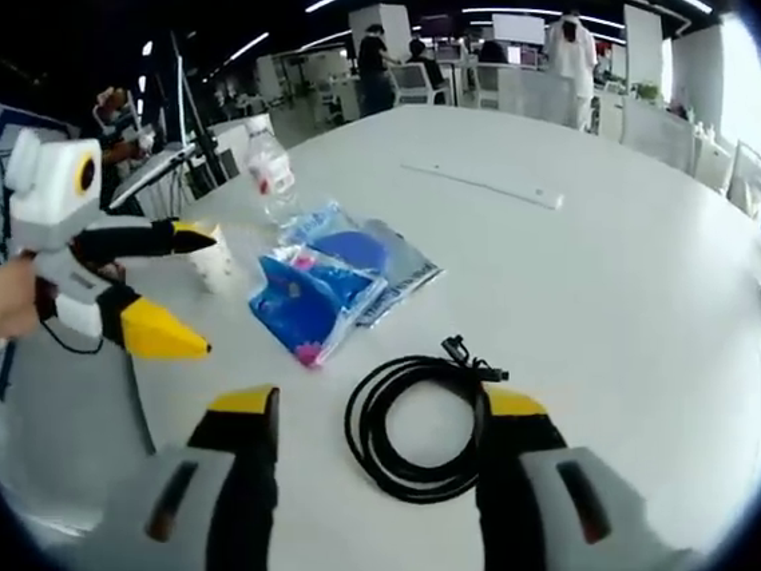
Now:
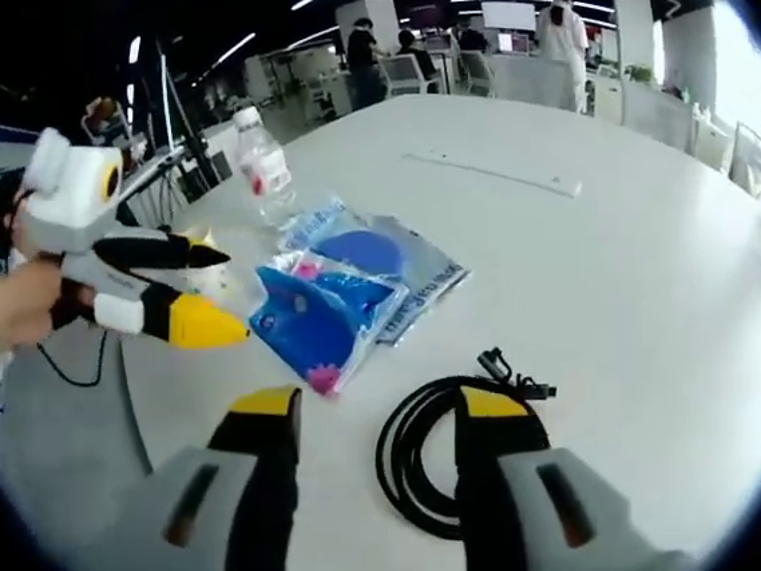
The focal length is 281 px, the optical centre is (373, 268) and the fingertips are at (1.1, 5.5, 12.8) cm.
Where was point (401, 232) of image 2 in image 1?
[388, 233]
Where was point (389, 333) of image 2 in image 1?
[368, 317]
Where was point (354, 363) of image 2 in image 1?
[334, 341]
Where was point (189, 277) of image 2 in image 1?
[196, 263]
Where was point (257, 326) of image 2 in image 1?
[256, 309]
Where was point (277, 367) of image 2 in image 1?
[270, 343]
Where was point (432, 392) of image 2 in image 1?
[399, 369]
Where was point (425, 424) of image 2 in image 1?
[391, 396]
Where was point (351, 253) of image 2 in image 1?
[341, 249]
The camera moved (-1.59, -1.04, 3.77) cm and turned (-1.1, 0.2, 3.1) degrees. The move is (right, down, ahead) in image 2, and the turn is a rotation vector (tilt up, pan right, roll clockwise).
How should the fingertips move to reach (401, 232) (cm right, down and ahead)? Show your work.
Same point in image 1: (388, 233)
Lens distortion: small
Corrected for the turn = (388, 233) rotated by (1.1, -0.2, -3.1) degrees = (385, 227)
Disparity in x = 385 − 401 = -16 px
Pixels from centre = 385 − 373 = 12 px
Depth = (focal length × move right − pixels from centre × move ahead) / disparity = (281 × (-1.59) − 12 × 3.77) / (-16) = (-446.79 − 45.24) / (-16) = -492.03 / (-16) = 30.8 cm
Right of the camera ≈ 3.2 cm
Down from the camera ≈ -4.1 cm
Offset = (right, down, depth) − fingertips = (3.2, -4.1, 30.8) − (1.1, 5.5, 12.8) = (2.1, -9.6, 18.0) cm
Would the fingertips close on that exact spot? no
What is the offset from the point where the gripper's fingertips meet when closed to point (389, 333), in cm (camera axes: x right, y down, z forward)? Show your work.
Same point in image 1: (368, 317)
Lens distortion: small
Corrected for the turn = (368, 317) rotated by (1.1, -0.2, -3.1) degrees = (370, 312)
Disparity in y = 312 − 333 = -21 px
Pixels from centre = 312 − 268 = 44 px
Depth = (focal length × move down − pixels from centre × move ahead) / disparity = (281 × (-1.04) − 44 × 3.77) / (-21) = (-292.24 − 165.88) / (-21) = -458.12 / (-21) = 21.8 cm
Right of the camera ≈ 1.3 cm
Down from the camera ≈ 5.2 cm
Offset = (right, down, depth) − fingertips = (1.3, 5.2, 21.8) − (1.1, 5.5, 12.8) = (0.2, -0.3, 9.0) cm
Would the fingertips close on that exact spot? no
